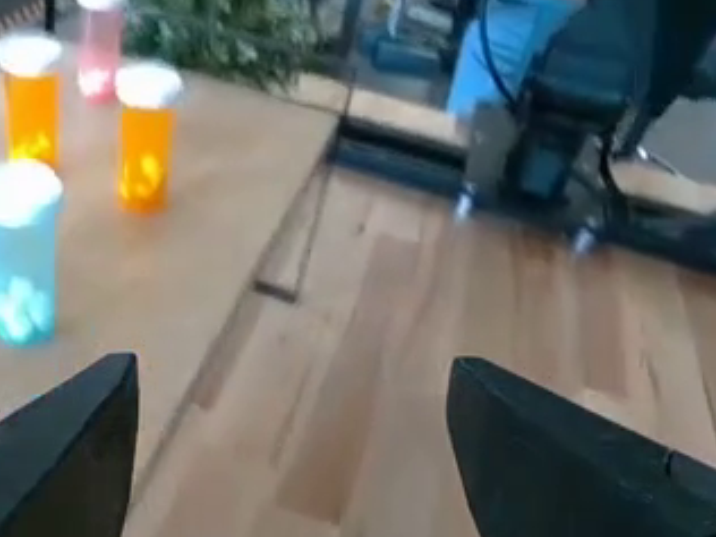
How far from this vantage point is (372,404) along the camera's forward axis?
18.74 inches

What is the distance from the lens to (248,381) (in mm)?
464

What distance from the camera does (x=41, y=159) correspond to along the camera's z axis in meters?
0.328

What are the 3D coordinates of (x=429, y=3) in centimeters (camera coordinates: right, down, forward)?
(27.5, -107.1, 303.5)

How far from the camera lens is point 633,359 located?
0.579 metres

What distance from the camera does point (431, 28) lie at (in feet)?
9.421

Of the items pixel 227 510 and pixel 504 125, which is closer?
pixel 227 510

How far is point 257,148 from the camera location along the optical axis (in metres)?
0.402

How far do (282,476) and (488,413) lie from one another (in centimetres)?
33.8

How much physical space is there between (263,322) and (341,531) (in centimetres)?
16.3

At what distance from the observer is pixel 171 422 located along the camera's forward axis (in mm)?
243

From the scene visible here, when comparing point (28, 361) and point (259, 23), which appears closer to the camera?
point (28, 361)

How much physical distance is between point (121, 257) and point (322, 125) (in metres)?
0.180

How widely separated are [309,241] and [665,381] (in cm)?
28.1

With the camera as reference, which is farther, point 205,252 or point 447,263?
point 447,263

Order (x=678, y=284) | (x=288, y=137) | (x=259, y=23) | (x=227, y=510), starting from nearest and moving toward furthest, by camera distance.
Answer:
1. (x=227, y=510)
2. (x=288, y=137)
3. (x=259, y=23)
4. (x=678, y=284)

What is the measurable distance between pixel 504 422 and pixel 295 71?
0.518 meters

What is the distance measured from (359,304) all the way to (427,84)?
91.05 inches

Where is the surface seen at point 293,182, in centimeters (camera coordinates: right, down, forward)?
(-3.5, -4.5, 38.3)

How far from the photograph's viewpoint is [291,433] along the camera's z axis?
440mm

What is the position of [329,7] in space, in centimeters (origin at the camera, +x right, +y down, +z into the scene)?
(-11.3, -96.9, 273.9)

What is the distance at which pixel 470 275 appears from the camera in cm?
61.6

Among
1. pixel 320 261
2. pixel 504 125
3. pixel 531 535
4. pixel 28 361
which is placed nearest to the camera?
pixel 531 535
